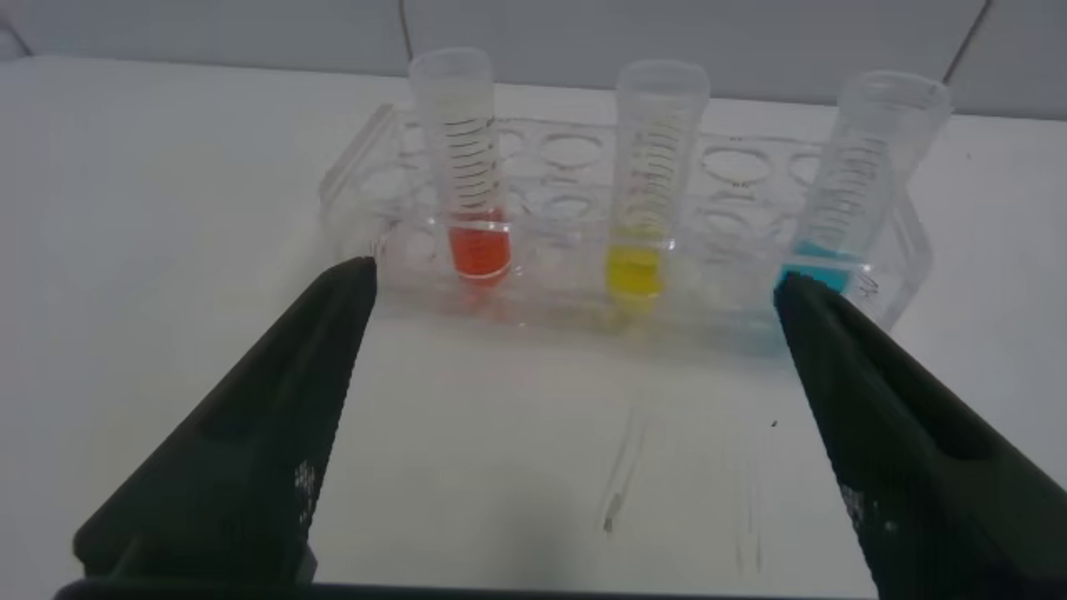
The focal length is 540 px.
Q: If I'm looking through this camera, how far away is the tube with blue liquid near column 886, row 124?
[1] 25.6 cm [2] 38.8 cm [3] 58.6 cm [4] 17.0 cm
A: [4] 17.0 cm
